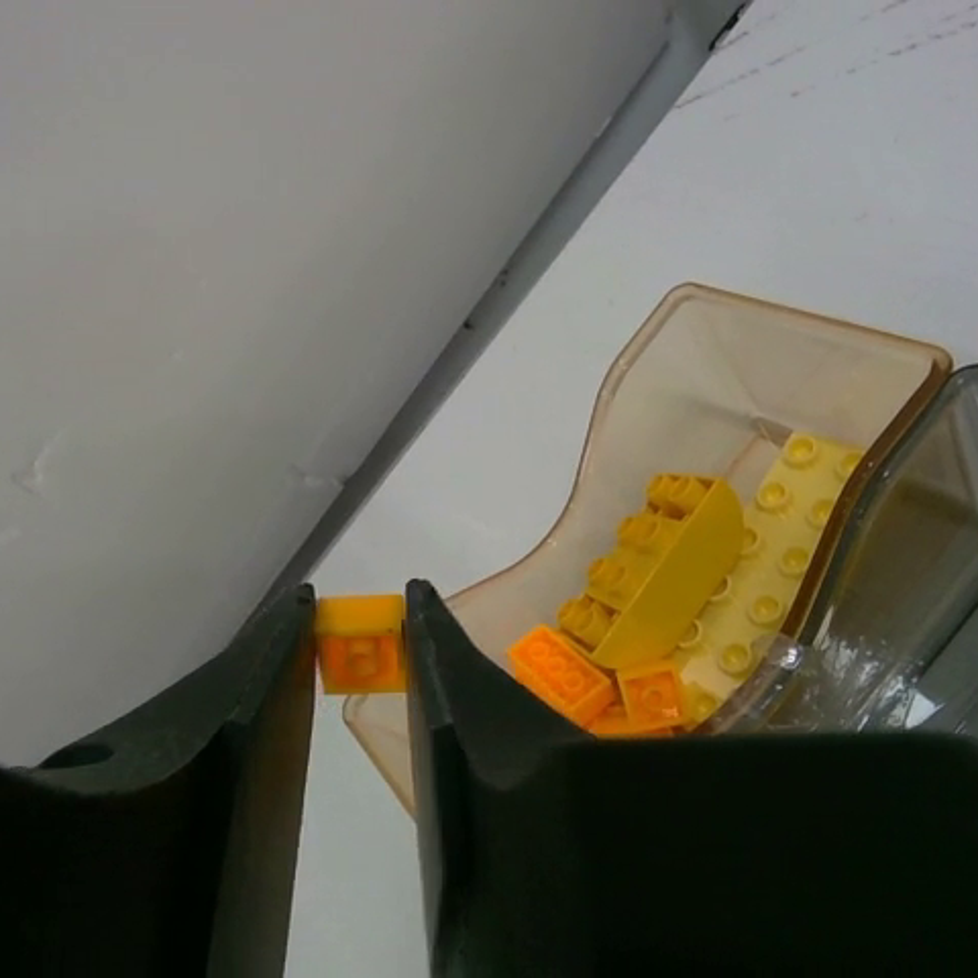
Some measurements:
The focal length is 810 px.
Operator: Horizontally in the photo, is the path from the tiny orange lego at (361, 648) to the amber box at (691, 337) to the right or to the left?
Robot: right
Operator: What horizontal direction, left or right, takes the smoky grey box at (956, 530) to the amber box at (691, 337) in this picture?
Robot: left
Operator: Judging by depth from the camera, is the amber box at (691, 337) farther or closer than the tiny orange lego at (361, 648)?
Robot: farther
